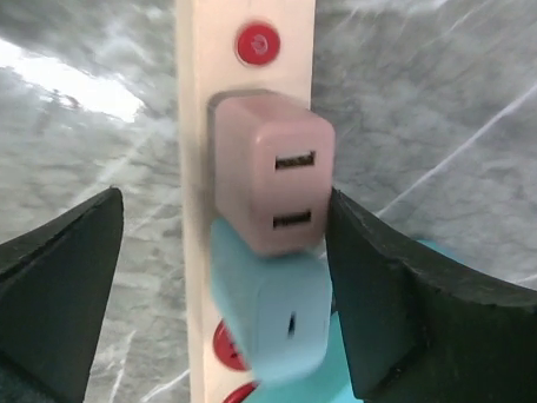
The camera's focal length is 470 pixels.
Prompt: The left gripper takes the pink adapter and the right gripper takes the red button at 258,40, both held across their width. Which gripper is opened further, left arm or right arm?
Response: Left arm.

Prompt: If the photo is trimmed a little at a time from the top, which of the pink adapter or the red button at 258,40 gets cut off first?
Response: The red button.

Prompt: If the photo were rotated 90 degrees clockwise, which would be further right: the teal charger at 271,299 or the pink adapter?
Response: The pink adapter.

